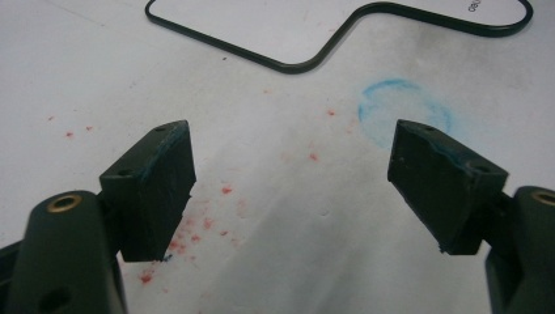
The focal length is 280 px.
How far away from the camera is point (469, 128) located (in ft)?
0.451

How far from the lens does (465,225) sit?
0.075m

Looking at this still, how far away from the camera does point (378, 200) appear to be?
4.89 inches

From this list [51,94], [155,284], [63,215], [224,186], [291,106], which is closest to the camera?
[63,215]

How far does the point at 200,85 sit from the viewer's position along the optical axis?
177 millimetres

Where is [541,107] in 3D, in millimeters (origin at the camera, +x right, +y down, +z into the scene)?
(131, -24, 139)

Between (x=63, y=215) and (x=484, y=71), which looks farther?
(x=484, y=71)

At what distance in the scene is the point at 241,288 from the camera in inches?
4.43

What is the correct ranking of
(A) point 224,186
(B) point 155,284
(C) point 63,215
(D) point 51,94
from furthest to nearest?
(D) point 51,94, (A) point 224,186, (B) point 155,284, (C) point 63,215

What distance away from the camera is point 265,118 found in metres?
0.157

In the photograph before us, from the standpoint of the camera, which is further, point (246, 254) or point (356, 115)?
point (356, 115)

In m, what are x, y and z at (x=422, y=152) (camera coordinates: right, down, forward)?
(0.046, -0.001, 0.089)

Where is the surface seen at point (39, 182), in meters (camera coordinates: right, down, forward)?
(-0.128, 0.014, 0.153)

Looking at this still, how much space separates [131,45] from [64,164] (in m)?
0.102

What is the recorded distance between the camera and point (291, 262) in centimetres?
11.5

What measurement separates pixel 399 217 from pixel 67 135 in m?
0.188

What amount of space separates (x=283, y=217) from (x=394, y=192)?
0.051 meters

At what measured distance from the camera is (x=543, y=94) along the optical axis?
0.468ft

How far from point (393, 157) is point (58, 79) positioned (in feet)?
0.741

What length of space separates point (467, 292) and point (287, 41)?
0.529ft

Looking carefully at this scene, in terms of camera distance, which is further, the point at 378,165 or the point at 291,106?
the point at 291,106

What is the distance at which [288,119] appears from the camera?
0.505 feet

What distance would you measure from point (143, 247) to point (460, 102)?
0.158 m
